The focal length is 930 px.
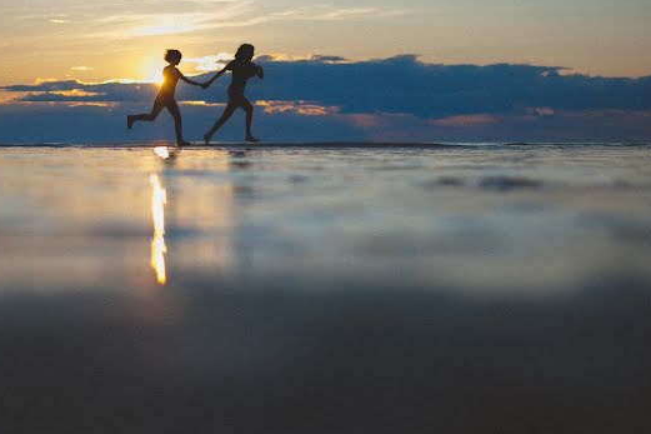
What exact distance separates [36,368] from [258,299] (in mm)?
1471

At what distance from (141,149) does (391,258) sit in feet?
105

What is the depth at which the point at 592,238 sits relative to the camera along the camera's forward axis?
274 inches

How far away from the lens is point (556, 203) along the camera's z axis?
399 inches

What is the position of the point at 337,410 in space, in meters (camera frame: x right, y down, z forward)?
(0.04, 0.54, 2.60)

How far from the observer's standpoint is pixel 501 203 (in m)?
10.0

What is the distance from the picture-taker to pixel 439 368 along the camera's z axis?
3097 mm

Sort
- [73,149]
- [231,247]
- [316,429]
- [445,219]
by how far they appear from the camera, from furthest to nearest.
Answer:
[73,149]
[445,219]
[231,247]
[316,429]

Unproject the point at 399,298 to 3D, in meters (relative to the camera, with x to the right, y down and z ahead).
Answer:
(0.34, 0.38, 4.38)

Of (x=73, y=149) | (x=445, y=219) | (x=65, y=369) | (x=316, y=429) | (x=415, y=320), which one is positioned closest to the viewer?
(x=316, y=429)

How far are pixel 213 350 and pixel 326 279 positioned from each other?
1.69m

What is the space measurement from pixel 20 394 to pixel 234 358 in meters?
0.77

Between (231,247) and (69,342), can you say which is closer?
(69,342)

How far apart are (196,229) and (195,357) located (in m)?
4.27

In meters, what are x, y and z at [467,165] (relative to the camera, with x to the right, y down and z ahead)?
(2.92, -1.04, 19.55)

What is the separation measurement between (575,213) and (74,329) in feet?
21.0

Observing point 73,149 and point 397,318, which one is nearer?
point 397,318

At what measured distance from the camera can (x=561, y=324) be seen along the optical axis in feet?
12.7

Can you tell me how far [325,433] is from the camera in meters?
2.40

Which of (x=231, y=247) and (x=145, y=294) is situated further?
(x=231, y=247)

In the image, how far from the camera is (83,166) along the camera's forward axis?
19.9 metres

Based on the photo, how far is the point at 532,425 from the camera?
254cm

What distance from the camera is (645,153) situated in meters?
30.2
